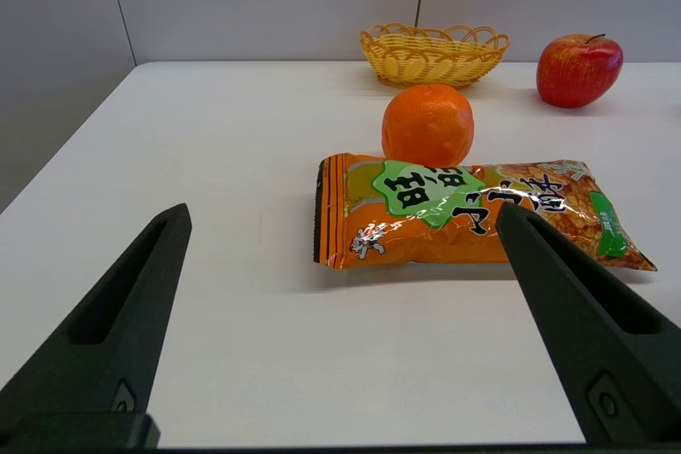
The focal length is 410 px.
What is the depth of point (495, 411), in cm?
20.4
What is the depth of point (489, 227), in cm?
25.3
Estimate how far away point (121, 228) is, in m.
0.309
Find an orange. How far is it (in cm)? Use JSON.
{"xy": [428, 125], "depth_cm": 31.2}
